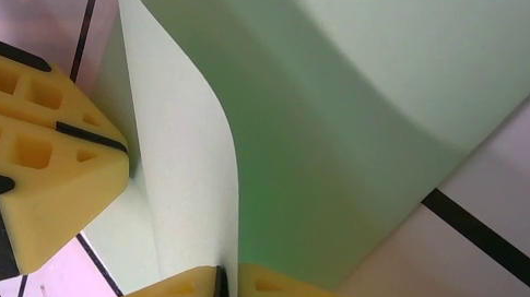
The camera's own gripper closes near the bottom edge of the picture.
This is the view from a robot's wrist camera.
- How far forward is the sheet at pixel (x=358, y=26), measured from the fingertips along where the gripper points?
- 12mm
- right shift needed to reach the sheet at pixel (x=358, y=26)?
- yes
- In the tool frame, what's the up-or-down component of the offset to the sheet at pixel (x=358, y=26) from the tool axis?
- 54mm up
